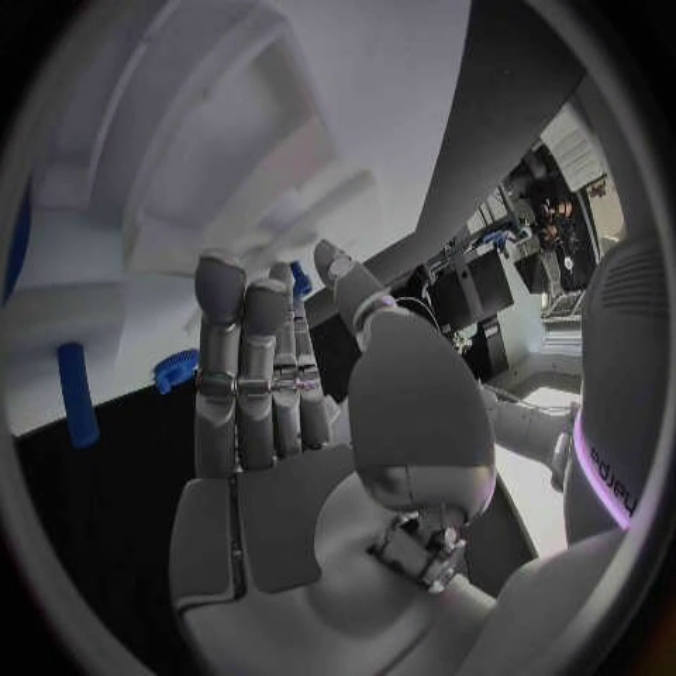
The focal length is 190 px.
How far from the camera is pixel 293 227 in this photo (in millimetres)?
102

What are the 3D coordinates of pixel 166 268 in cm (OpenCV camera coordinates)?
(-7.9, -2.6, 6.8)

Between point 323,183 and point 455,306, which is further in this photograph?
point 455,306

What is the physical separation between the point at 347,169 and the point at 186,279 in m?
0.096

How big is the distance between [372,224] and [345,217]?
0.128ft

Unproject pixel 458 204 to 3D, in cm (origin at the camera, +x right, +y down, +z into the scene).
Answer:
(16.4, -13.9, 19.4)

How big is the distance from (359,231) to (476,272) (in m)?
1.230

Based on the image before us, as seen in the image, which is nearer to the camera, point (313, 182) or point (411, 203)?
point (313, 182)

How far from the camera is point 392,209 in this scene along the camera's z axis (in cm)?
13.6

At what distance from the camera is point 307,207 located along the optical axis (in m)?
0.092

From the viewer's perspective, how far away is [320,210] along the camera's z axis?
100 millimetres

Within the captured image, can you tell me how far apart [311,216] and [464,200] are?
0.216 meters

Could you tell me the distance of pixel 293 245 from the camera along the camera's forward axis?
12.0 cm

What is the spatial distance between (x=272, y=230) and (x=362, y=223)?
0.244 ft

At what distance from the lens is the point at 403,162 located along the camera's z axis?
3.42 inches

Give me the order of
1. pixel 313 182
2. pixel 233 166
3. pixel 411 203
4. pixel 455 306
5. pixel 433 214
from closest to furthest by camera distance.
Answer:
pixel 233 166
pixel 313 182
pixel 411 203
pixel 433 214
pixel 455 306

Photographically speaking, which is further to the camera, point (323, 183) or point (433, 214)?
point (433, 214)

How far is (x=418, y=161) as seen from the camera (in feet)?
0.293

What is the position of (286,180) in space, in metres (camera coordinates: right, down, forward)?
(-0.019, -0.053, 0.069)

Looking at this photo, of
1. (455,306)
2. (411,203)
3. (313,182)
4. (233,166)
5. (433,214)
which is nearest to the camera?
(233,166)

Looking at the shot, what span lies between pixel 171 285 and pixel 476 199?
13.26 inches

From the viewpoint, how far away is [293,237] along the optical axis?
11.1 cm

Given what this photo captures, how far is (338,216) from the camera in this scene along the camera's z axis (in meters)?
0.113
